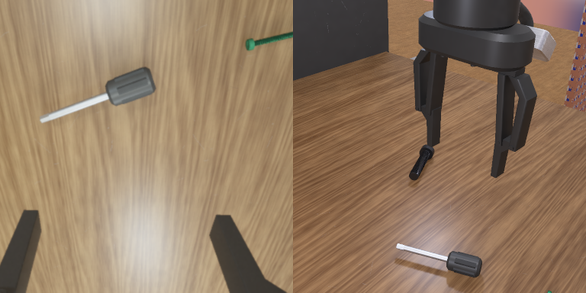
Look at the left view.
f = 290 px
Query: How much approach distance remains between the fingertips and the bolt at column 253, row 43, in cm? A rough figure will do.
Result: Still 15 cm.
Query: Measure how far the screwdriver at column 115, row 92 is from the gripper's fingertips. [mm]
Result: 140 mm from the fingertips.
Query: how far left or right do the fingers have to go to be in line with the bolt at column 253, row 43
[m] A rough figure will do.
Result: Something like 0.11 m right.
